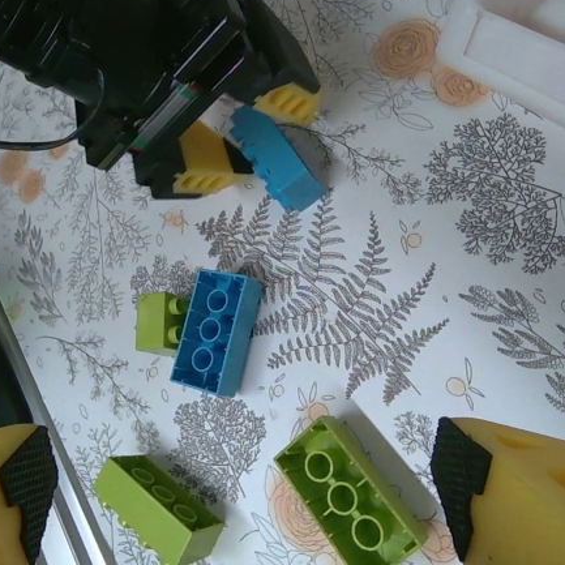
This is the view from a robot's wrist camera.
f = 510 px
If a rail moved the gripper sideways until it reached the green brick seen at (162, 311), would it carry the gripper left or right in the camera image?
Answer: left
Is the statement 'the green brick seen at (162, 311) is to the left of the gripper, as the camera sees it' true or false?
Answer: true
